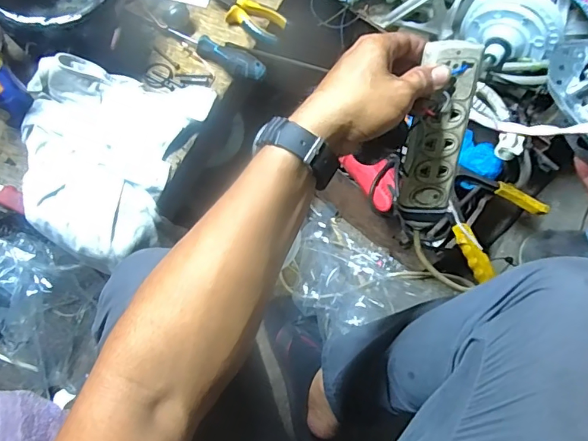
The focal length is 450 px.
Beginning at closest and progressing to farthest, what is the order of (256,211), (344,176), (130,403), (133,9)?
(130,403), (256,211), (133,9), (344,176)

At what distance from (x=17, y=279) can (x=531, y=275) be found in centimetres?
68.0

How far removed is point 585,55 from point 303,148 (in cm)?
30.1

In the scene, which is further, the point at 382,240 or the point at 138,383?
the point at 382,240

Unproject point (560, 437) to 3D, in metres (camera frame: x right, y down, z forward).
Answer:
(0.214, 0.178, 0.396)

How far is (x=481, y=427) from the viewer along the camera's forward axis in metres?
0.433

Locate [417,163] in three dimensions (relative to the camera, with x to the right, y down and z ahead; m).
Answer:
(0.113, -0.054, 0.440)

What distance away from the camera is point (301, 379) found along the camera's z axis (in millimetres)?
769

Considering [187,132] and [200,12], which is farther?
[200,12]

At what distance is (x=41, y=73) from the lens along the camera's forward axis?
1.792 ft

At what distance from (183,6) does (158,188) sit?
29.1 cm

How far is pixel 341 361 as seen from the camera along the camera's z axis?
677 mm

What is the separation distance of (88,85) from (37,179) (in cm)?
14.0

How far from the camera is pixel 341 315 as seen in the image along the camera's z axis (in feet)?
2.512

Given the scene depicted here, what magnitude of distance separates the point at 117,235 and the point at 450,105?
1.312 ft

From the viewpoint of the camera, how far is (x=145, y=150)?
0.582m

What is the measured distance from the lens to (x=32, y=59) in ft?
1.832

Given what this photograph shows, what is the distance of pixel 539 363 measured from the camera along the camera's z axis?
403 millimetres

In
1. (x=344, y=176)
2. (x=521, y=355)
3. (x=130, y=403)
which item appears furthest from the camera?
(x=344, y=176)

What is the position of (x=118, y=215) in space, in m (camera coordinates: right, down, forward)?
(-0.227, -0.007, 0.547)

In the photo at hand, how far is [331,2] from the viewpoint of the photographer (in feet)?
2.761

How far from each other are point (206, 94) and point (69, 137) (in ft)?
0.656

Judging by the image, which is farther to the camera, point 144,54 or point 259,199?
point 144,54
